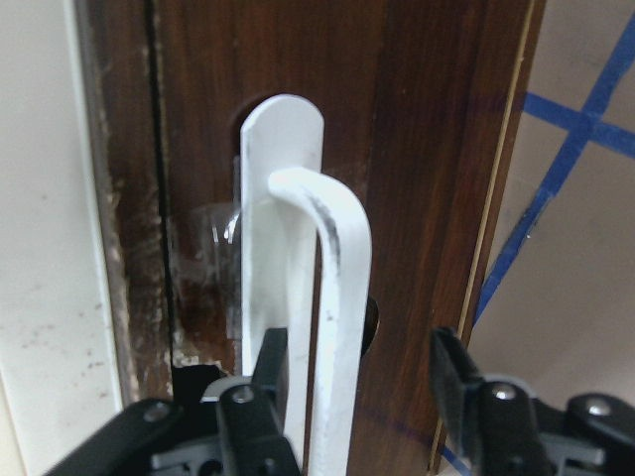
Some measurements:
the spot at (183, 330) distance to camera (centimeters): 13.6
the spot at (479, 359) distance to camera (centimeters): 29.2
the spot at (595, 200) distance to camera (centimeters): 22.2
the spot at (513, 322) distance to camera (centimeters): 26.9
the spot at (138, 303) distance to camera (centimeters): 12.3
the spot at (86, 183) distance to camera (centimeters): 10.9
